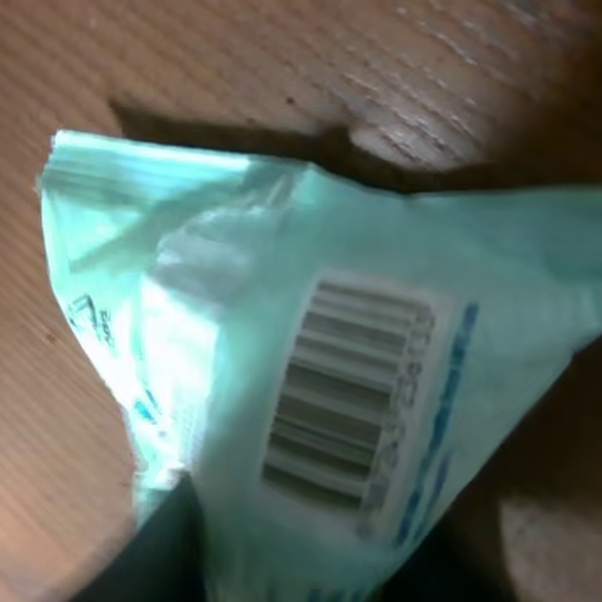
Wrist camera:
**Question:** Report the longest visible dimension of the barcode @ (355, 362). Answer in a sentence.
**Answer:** The estimated length of the barcode @ (355, 362) is 2.8 cm.

